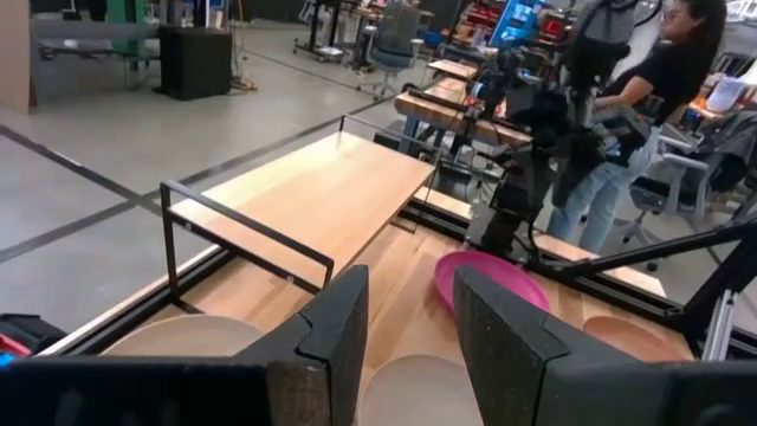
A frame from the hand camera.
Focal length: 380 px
[request] What direction, left or right, puts the gripper in line with the white plate located at (191, 335)?
[reply] left
[request] Along the direction of approach, how far does the white plate located at (191, 335) lie ahead of the tips?
[reply] 0.262m
[request] Along the gripper frame's vertical axis, how far is the white plate located at (191, 335) from where the gripper points?
[reply] 0.219m down
